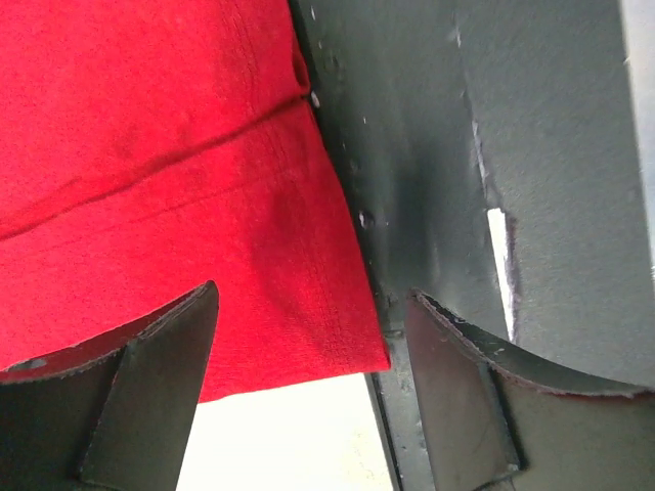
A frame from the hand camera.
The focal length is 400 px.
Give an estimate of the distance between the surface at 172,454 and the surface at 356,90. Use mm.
143mm

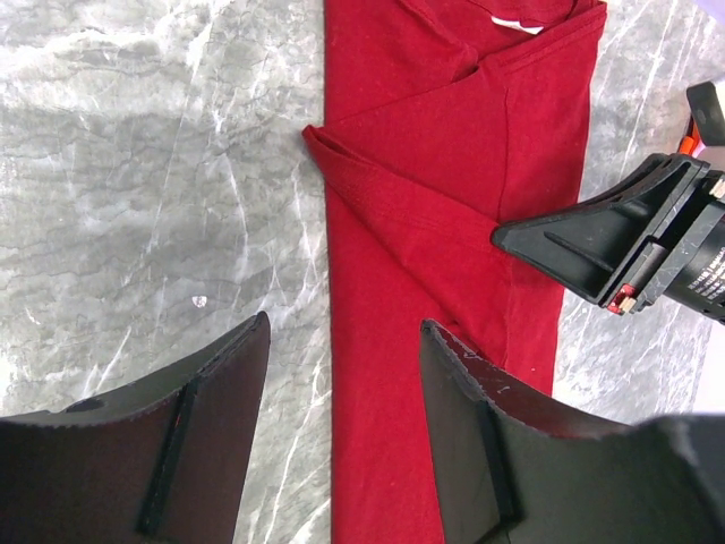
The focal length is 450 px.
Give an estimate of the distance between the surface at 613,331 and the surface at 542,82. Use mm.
305mm

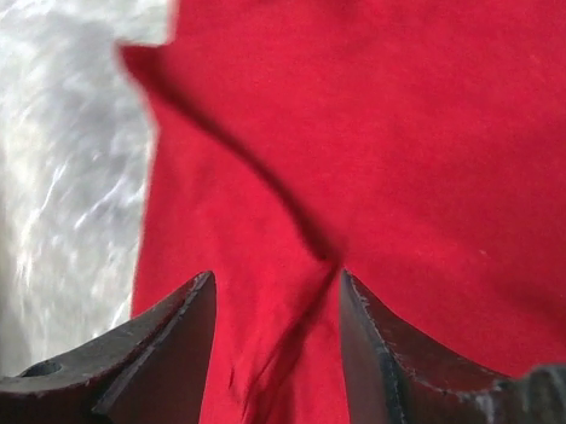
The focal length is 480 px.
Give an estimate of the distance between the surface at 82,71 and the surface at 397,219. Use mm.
259mm

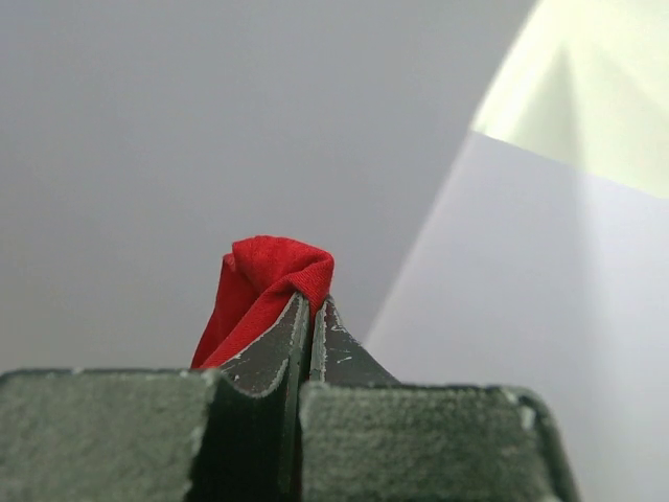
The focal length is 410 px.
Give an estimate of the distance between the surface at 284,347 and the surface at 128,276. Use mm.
554mm

